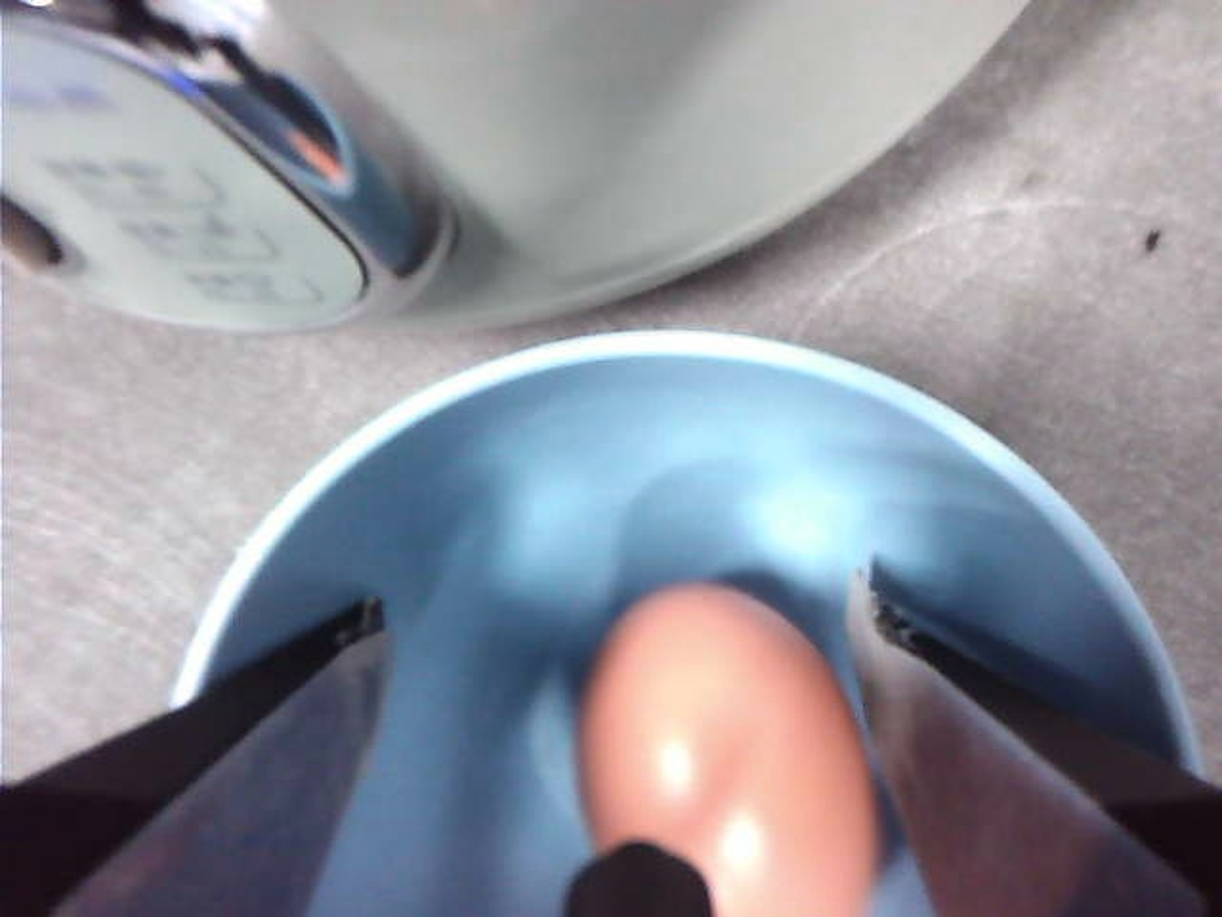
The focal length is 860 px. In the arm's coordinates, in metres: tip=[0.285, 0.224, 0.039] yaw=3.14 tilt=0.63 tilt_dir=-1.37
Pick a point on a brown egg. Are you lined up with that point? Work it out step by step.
Brown egg: at (726, 767)
Where the gripper would land, going straight down: (625, 622)
Error right in the picture ≈ 0.016 m
Error up in the picture ≈ -0.020 m
Picture right, in the arm's axes = (cos(yaw), sin(yaw)) = (cos(3.14), sin(3.14)) = (-1.000, 0.002)
Picture up, in the arm's axes = (-sin(yaw), cos(yaw)) = (-0.002, -1.000)
Move = error right × picture right + error up × picture up = 0.016 × (-1.000, 0.002) + (-0.020) × (-0.002, -1.000) = (-0.016, 0.020) m
Goal = tip + move = (0.285, 0.224) + (-0.016, 0.020) = (0.269, 0.244) m
Distance to move = √((-0.016)² + 0.020²) = 0.026 m
Lined up (within 0.02 m)? 0.026 ≥ 0.02, so no
